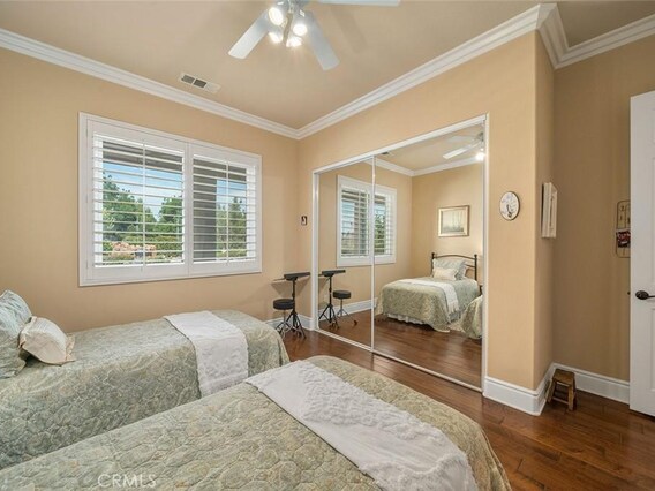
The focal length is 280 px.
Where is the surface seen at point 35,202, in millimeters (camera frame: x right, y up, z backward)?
(-2586, 381, -2448)

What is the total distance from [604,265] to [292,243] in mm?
3490

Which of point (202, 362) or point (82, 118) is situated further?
point (82, 118)

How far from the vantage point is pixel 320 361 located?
173cm

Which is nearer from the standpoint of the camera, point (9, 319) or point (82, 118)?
point (9, 319)

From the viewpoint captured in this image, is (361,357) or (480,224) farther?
(361,357)

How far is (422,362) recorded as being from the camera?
295cm

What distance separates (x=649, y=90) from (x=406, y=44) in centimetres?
190

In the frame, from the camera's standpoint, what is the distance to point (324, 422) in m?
1.13

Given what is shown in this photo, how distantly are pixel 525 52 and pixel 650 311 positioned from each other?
215cm

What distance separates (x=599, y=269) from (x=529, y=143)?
51.7 inches

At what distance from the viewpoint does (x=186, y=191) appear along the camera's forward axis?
10.7 feet

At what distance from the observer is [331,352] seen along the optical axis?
3415 millimetres

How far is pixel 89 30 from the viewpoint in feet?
7.41

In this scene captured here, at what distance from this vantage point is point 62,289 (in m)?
2.57

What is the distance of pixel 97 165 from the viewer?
2.74 meters

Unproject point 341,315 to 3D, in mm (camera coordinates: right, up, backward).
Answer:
(201, -998, -4031)

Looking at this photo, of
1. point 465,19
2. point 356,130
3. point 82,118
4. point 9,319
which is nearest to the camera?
point 9,319

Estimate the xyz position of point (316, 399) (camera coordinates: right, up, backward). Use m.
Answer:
(-0.05, -0.69, -1.27)

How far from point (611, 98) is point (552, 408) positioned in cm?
258

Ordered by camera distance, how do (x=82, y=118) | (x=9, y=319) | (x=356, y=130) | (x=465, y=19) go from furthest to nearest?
(x=356, y=130), (x=82, y=118), (x=465, y=19), (x=9, y=319)

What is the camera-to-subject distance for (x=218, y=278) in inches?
140

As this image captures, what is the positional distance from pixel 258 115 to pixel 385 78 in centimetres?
175
